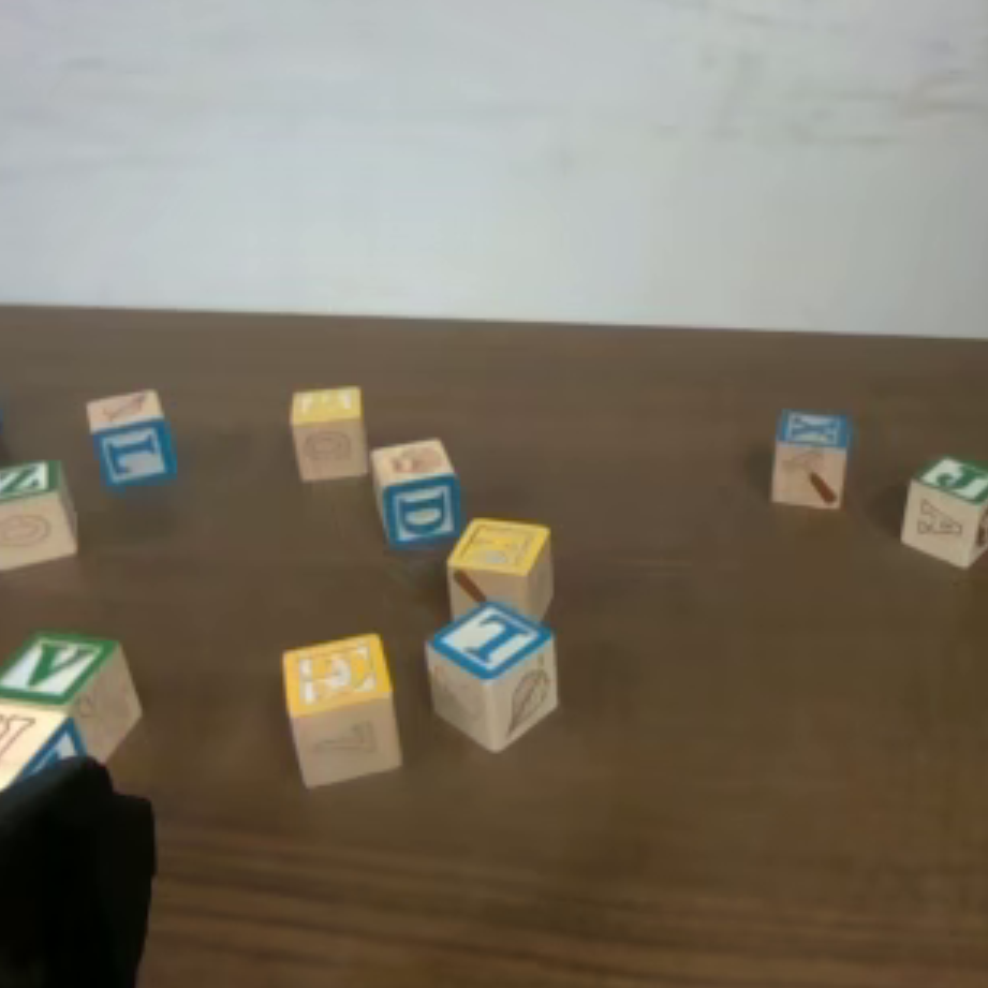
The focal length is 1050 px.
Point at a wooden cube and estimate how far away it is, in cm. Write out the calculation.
Position in the image: (336, 693)
Edges: (329, 646), (355, 778)
Apparent span = √((355 - 329)² + (778 - 646)²) = 135 px
True span ≈ 4.2 cm
Depth = focal length × true span / apparent span = 1050 × 4.2 / 135 = 32.7 cm
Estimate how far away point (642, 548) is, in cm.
43.7
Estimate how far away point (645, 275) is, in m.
0.633
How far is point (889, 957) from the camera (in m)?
0.273
